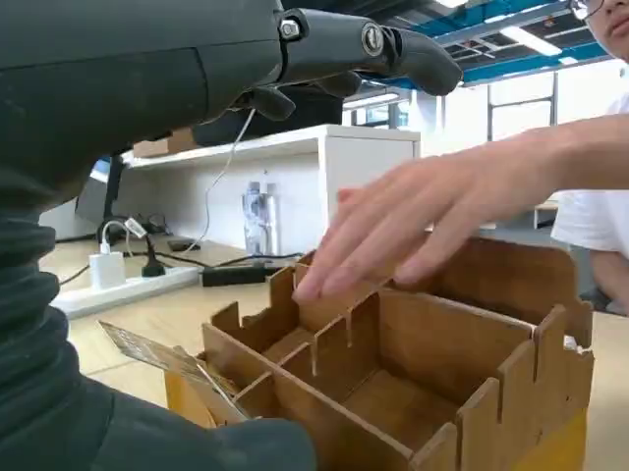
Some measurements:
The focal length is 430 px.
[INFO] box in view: Yes
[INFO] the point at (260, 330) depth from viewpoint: 12.6 in
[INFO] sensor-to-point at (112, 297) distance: 25.2 in
